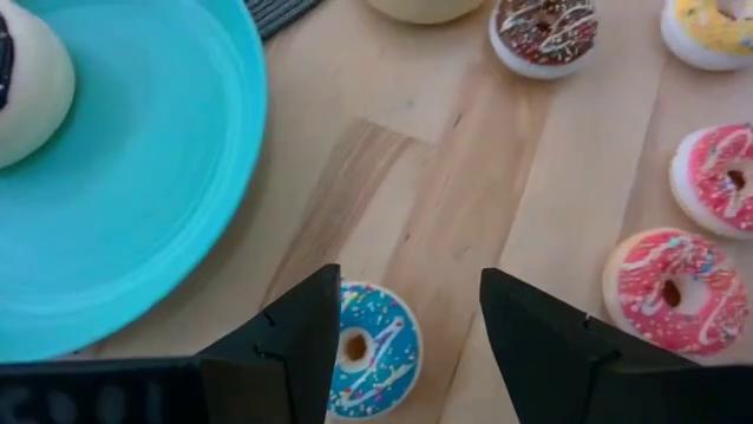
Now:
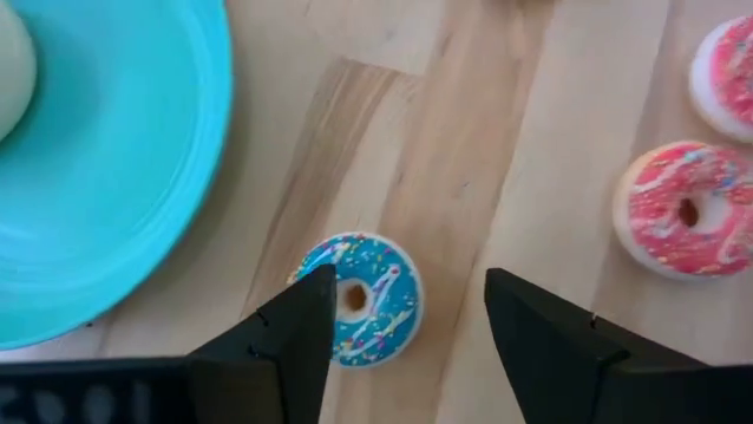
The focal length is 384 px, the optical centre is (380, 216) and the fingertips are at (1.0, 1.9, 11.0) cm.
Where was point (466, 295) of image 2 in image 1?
[463, 355]
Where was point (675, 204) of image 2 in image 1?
[660, 284]
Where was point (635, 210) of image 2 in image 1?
[624, 286]
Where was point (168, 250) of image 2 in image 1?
[182, 278]
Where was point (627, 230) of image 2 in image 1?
[616, 304]
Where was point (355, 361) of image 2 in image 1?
[352, 413]
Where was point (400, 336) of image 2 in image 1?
[398, 390]
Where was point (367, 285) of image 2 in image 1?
[369, 336]
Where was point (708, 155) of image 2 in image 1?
[690, 242]
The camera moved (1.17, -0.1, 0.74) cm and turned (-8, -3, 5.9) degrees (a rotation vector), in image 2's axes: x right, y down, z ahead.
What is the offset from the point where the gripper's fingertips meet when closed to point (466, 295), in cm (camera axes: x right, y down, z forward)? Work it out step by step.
Same point in image 1: (463, 355)
Lens distortion: small
Corrected for the turn = (463, 355) rotated by (8, 3, -5.9) degrees = (492, 289)
Parallax in x = 492 − 466 = 26 px
Pixels from centre = 492 − 380 = 112 px
Depth = (focal length × move right − pixels from centre × move ahead) ÷ parallax = (384 × 1.17 − 112 × 0.74) ÷ 26 = (449.28 − 82.88) ÷ 26 = 366.4 ÷ 26 = 14.1 cm
Right of the camera = (x − centre x) × depth ÷ focal length = (466 − 380) × 14.1 ÷ 384 = 3.2 cm
Down from the camera = (y − centre y) × depth ÷ focal length = (295 − 216) × 14.1 ÷ 384 = 2.9 cm
Offset = (right, down, depth) − fingertips = (3.2, 2.9, 14.1) − (1.0, 1.9, 11.0) = (2.2, 1.0, 3.1) cm
Between the fingers? no
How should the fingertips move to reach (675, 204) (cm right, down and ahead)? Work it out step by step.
Same point in image 1: (660, 284)
Lens distortion: small
Corrected for the turn = (660, 284) rotated by (8, 3, -5.9) degrees = (692, 201)
Parallax in x = 692 − 675 = 17 px
Pixels from centre = 692 − 380 = 312 px
Depth = (focal length × move right − pixels from centre × move ahead) ÷ parallax = (384 × 1.17 − 312 × 0.74) ÷ 17 = (449.28 − 230.88) ÷ 17 = 218.4 ÷ 17 = 12.8 cm
Right of the camera ≈ 10.0 cm
Down from the camera ≈ -0.4 cm
Offset = (right, down, depth) − fingertips = (10.0, -0.4, 12.8) − (1.0, 1.9, 11.0) = (9.0, -2.3, 1.8) cm
Between the fingers? no
